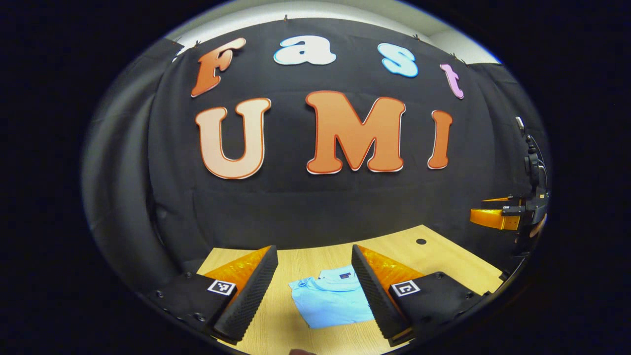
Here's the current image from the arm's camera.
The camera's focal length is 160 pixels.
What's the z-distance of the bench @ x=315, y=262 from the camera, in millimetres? around 535 mm
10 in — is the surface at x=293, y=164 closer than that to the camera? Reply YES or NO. NO
